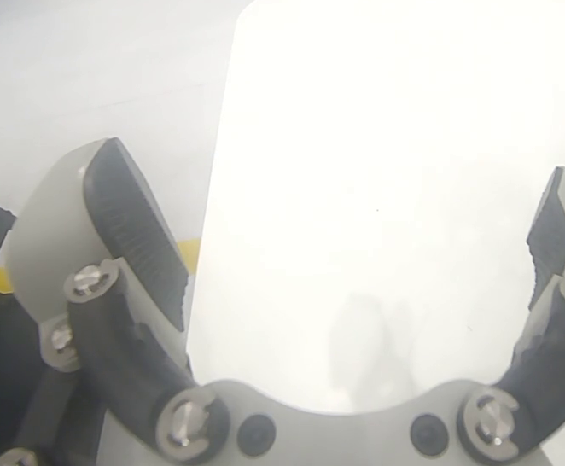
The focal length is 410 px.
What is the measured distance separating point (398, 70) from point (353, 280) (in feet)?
0.61

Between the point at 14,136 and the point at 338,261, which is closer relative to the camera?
the point at 338,261

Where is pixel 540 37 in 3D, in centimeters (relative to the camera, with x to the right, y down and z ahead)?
(21.1, -15.7, 28.5)

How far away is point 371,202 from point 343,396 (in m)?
0.12

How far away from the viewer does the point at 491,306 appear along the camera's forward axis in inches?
8.80

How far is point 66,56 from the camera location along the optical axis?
5.971 ft

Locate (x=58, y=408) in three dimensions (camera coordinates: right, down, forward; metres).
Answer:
(-0.038, 0.030, 0.082)

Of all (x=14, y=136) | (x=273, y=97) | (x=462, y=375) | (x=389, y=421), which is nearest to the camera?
(x=389, y=421)

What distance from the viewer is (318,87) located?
343mm

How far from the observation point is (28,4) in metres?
2.21

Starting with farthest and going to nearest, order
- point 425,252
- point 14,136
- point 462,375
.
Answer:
point 14,136 > point 425,252 > point 462,375

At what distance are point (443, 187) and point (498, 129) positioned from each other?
0.207ft

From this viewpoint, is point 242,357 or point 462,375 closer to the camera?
point 462,375

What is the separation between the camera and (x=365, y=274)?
0.849ft

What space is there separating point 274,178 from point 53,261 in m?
0.23

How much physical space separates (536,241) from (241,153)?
265mm

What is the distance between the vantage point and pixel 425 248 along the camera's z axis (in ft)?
0.82

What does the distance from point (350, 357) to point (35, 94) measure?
1.95 metres

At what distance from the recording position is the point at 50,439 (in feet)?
0.26

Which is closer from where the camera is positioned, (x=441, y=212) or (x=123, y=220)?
(x=123, y=220)

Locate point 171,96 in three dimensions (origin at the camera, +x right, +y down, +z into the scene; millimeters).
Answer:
(-398, -483, 1471)

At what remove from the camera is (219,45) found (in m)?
1.53

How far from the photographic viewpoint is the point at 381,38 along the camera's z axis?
1.129 feet
